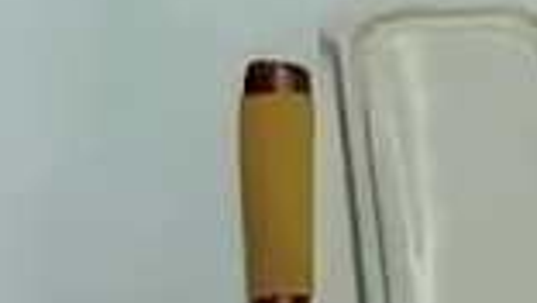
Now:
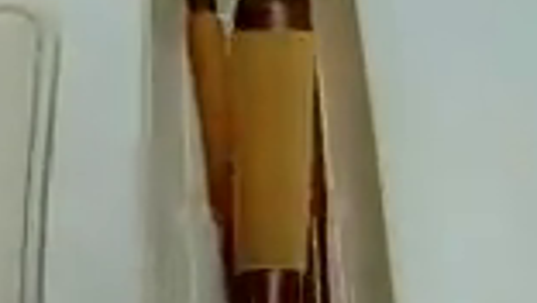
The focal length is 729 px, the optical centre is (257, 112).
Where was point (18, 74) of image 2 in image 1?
[529, 80]
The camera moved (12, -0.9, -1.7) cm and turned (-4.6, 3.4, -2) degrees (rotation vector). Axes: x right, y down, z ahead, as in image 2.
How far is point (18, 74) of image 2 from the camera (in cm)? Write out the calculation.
Same point in image 1: (529, 80)
Lens distortion: too large to triangulate
Depth: about 18.7 cm
